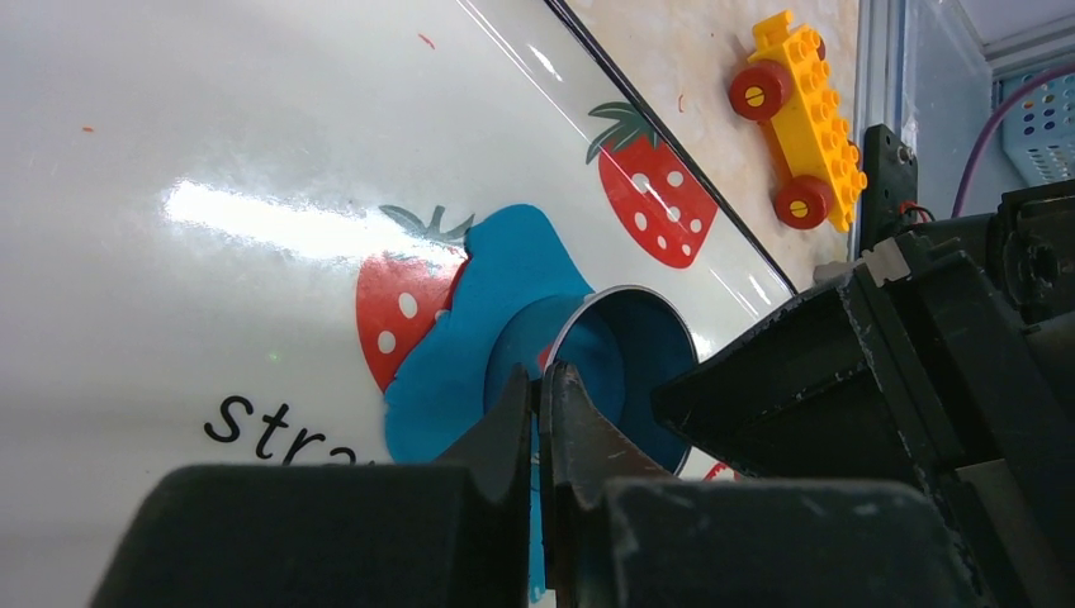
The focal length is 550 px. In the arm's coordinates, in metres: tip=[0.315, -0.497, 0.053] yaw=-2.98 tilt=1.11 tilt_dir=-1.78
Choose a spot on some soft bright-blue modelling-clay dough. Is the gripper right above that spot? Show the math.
Soft bright-blue modelling-clay dough: at (520, 271)
Going straight down, the gripper lands at: (490, 374)
Gap right in the picture ≈ 0.012 m
Gap up in the picture ≈ 0.034 m
Picture right, in the arm's axes = (cos(yaw), sin(yaw)) = (cos(-2.98), sin(-2.98)) = (-0.987, -0.161)
Picture up, in the arm's axes = (-sin(yaw), cos(yaw)) = (0.161, -0.987)
Move = gap right × picture right + gap up × picture up = 0.012 × (-0.987, -0.161) + 0.034 × (0.161, -0.987) = (-0.006, -0.035) m
Goal = tip + move = (0.315, -0.497) + (-0.006, -0.035) = (0.309, -0.532) m
Length of the move = √((-0.006)² + (-0.035)²) = 0.036 m
Lined up (within 0.02 m)? 0.036 ≥ 0.02, so no
